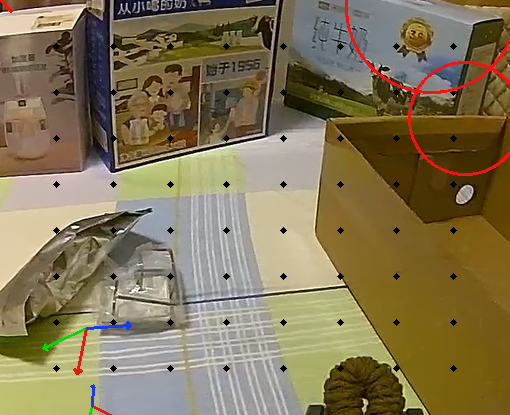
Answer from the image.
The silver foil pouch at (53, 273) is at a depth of 44.3 centimetres.
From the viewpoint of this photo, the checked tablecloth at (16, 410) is 36.8 centimetres away.
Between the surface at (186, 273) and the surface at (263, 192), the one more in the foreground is the surface at (186, 273).
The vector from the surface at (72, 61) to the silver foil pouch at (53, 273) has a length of 26.7 centimetres.
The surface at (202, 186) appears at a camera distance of 64.5 centimetres.
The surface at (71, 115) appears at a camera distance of 62.5 centimetres.
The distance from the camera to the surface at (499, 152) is 56.6 centimetres.
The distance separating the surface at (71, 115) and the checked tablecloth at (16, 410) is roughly 36.3 centimetres.
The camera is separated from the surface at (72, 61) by 59.1 centimetres.
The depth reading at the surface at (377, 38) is 71.5 centimetres.
